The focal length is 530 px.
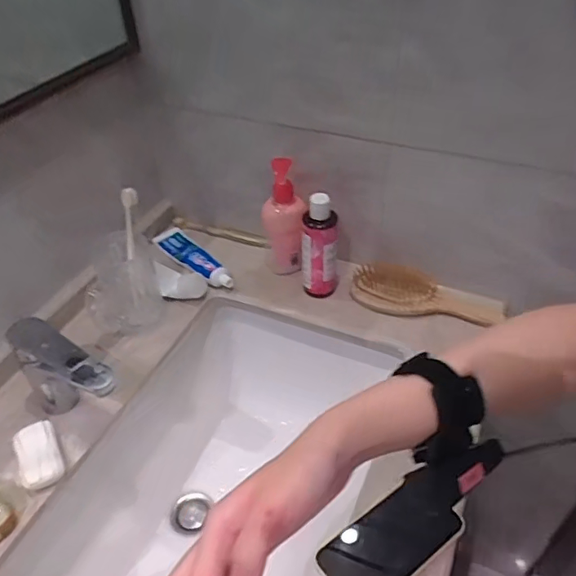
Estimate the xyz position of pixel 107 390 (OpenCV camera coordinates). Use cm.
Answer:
(-19.9, 11.3, 57.8)

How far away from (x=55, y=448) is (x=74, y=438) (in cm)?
4.6

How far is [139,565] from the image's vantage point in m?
0.687

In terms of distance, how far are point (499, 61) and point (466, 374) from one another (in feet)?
2.029

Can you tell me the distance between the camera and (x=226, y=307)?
81.6 cm

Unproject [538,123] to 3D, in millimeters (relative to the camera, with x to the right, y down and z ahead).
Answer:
(283, -185, 592)

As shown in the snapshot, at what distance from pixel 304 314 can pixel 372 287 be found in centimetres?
10.8

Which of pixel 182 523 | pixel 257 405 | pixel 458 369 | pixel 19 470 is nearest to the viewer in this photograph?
pixel 458 369

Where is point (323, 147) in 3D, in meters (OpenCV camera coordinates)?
(0.051, -0.201, 0.752)

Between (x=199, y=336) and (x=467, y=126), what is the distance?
0.485 metres

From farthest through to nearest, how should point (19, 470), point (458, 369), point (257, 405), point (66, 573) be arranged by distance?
point (257, 405) > point (66, 573) > point (19, 470) > point (458, 369)

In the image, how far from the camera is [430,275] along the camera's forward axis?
2.583 ft

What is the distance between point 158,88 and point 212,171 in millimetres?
158

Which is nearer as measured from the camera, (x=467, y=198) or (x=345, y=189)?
(x=467, y=198)

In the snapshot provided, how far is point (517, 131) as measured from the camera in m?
0.608

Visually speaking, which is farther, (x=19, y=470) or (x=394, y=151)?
(x=394, y=151)

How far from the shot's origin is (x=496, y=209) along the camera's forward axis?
0.695 metres

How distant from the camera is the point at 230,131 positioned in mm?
812

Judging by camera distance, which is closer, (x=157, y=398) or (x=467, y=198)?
(x=467, y=198)

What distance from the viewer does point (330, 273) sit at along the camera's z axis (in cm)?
76.6

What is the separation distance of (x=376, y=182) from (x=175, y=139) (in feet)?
1.119

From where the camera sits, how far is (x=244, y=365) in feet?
2.751

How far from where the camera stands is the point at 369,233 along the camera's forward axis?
80.7 cm
